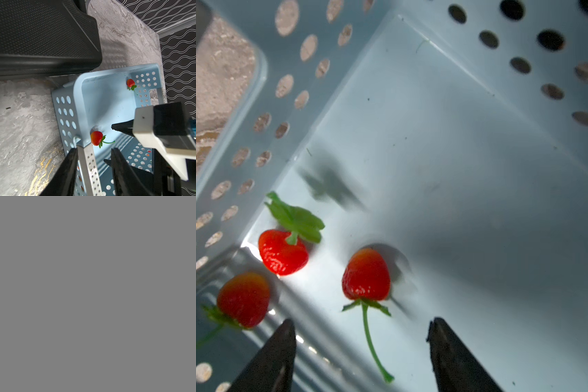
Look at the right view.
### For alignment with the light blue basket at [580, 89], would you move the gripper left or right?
Right

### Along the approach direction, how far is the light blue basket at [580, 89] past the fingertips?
0.026 metres

